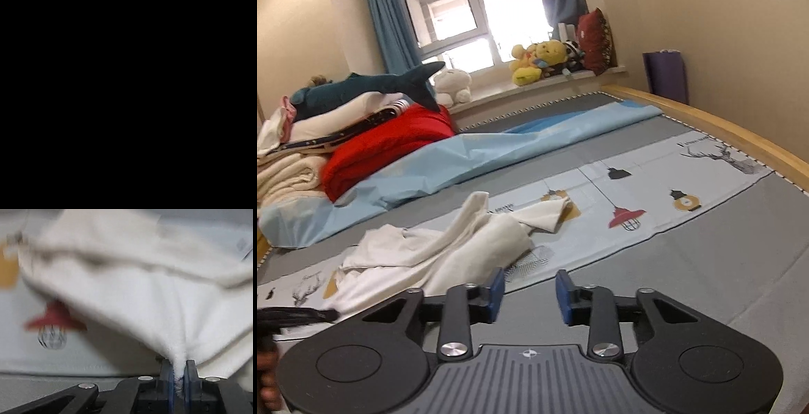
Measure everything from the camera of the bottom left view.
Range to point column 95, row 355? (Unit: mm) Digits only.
309
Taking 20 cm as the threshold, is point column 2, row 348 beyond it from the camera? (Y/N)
Y
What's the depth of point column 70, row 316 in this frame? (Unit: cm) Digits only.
34.2
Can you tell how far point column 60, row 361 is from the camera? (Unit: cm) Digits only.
30.0
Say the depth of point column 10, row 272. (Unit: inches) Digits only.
15.3
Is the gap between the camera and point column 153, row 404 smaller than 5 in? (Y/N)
Y
